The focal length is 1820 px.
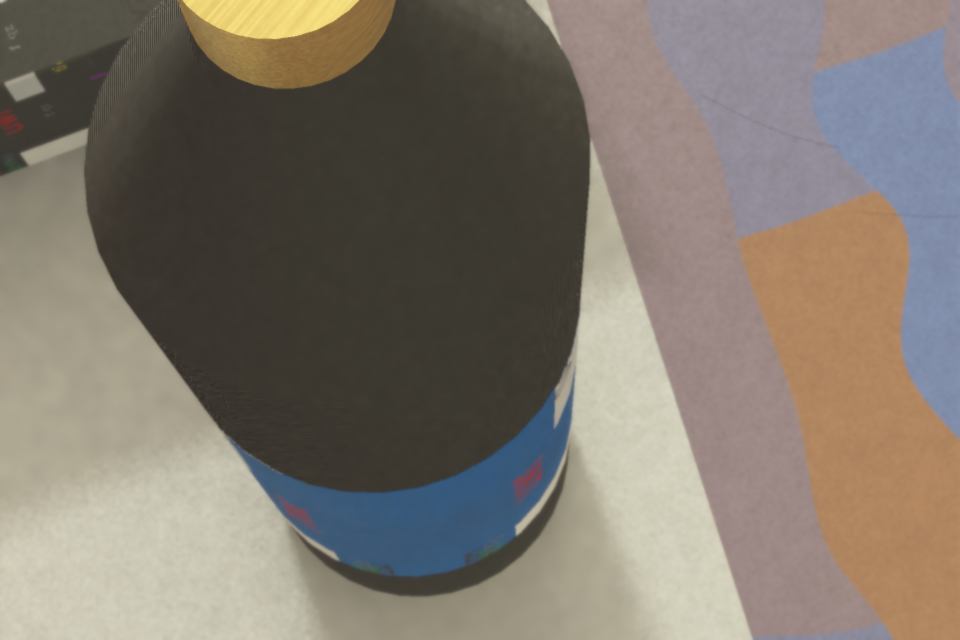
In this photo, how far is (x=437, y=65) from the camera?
0.271m

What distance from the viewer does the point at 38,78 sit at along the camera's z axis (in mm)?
519

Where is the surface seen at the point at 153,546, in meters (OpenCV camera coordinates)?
(-0.095, 0.066, 0.532)

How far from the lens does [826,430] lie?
0.536m

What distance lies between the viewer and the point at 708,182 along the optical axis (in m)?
0.559

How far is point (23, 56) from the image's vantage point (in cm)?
51.7

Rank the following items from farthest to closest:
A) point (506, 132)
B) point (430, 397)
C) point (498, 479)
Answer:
point (498, 479) → point (430, 397) → point (506, 132)

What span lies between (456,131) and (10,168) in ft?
1.050

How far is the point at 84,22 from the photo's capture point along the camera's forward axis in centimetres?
52.0

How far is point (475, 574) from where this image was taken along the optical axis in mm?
507

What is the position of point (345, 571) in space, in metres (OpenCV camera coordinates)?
(-0.038, 0.070, 0.508)

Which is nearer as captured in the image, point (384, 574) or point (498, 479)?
point (498, 479)

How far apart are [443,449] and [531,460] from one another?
69mm

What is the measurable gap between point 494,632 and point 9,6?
22.7 cm

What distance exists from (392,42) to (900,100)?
0.340 meters

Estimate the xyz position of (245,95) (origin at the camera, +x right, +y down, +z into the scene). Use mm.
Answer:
(-33, -32, 255)

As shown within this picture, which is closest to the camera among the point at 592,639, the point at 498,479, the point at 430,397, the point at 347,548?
the point at 430,397

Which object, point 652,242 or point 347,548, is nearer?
point 347,548

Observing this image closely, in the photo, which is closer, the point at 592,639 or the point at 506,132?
the point at 506,132

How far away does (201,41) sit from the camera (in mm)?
248

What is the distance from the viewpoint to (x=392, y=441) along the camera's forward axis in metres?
0.334

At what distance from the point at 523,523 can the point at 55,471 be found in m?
0.149

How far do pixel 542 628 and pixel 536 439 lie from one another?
5.28 inches
